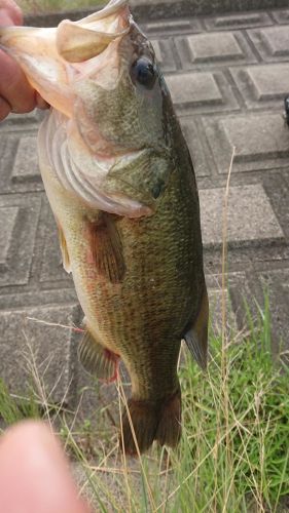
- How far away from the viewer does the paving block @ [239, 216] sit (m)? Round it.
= 2.5
